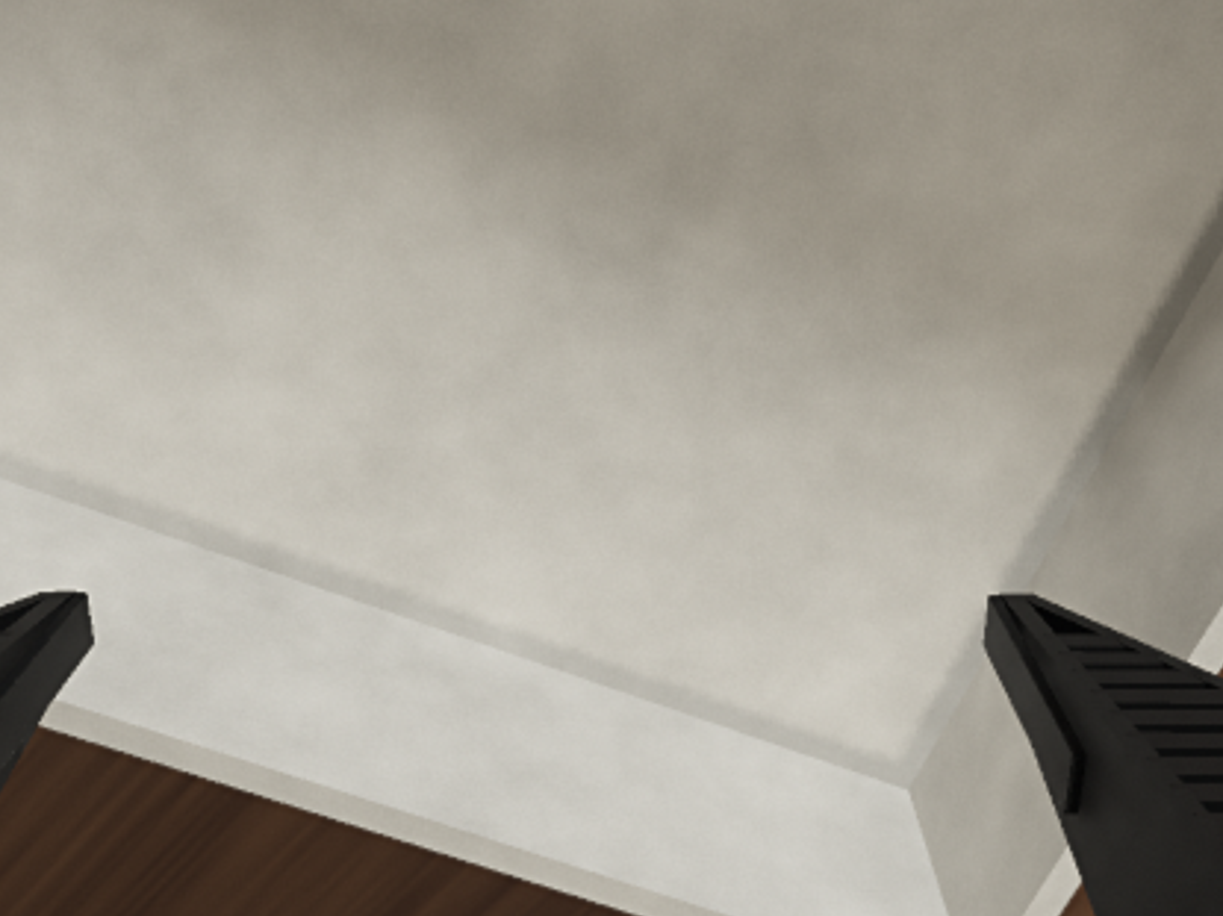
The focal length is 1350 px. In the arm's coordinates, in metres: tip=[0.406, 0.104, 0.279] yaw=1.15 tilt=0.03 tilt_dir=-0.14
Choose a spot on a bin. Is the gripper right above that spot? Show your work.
Bin: at (608, 234)
Spot straight below the gripper: (582, 211)
Error right in the picture ≈ 0.007 m
Error up in the picture ≈ -0.006 m
Picture right, in the arm's axes = (cos(yaw), sin(yaw)) = (cos(1.15), sin(1.15)) = (0.408, 0.913)
Picture up, in the arm's axes = (-sin(yaw), cos(yaw)) = (-0.913, 0.408)
Move = error right · picture right + error up · picture up = 0.007 · (0.408, 0.913) + (-0.006) · (-0.913, 0.408) = (0.008, 0.004) m
Target = tip + move = (0.406, 0.104) + (0.008, 0.004) = (0.414, 0.108) m
Length of the move = √(0.008² + 0.004²) = 0.009 m
Lined up (within 0.02 m)? 0.009 < 0.02, so yes
